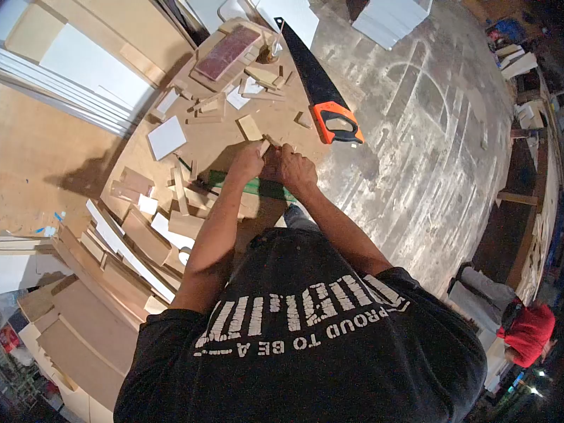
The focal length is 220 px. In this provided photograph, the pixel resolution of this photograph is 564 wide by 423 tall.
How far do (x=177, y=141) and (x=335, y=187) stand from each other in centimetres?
117.3

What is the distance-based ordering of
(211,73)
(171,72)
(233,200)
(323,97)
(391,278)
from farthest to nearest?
(171,72) → (323,97) → (211,73) → (233,200) → (391,278)

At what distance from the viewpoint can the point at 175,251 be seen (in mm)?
582

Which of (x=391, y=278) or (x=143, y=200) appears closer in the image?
(x=391, y=278)

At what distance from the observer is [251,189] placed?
0.61 meters

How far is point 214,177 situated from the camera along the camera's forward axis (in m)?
0.58

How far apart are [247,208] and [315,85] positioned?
0.43 meters

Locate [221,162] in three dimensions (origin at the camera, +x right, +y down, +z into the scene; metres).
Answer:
(-0.169, -0.137, 0.577)

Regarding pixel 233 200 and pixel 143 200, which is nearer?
pixel 233 200

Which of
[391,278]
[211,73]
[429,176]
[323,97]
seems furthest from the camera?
[429,176]

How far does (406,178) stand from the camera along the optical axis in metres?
1.55

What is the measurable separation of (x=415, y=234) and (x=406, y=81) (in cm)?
135.3

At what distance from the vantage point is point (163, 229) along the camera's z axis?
556 mm

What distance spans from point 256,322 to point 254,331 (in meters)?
0.02

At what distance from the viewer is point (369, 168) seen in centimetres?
150.5

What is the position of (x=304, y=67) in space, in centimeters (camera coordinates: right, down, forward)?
(7.7, -45.3, 57.4)

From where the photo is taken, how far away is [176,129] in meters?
0.51

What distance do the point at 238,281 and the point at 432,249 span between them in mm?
2106

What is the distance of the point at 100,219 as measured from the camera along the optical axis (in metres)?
0.52

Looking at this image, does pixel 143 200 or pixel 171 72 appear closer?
pixel 143 200

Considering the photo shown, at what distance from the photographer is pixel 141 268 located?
1.789ft

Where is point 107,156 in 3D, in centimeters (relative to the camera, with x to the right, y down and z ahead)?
(-96.3, -30.2, 88.8)

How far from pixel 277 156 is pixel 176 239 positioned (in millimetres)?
363
